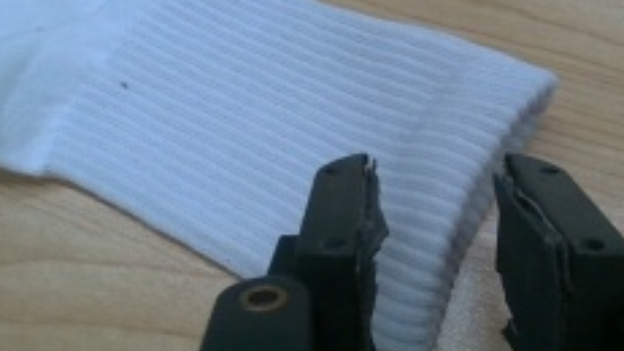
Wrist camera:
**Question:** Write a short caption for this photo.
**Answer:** A robot gripper reaches for the cuff of a white sock lying on a wooden surface.

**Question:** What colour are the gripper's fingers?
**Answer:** The gripper's fingers are black.

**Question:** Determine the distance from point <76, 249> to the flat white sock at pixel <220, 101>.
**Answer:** Around 2 in

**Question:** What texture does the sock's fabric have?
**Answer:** Ribbed, with raised parallel lines

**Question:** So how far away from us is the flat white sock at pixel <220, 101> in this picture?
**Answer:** Around 6 in

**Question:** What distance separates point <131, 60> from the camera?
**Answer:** Around 6 in

